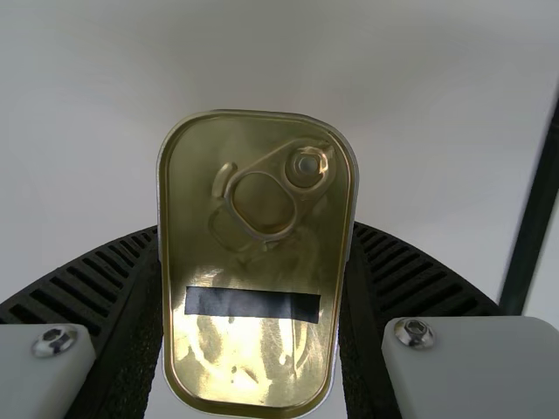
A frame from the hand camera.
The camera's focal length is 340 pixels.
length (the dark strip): 4 centimetres.
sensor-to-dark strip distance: 10 centimetres.
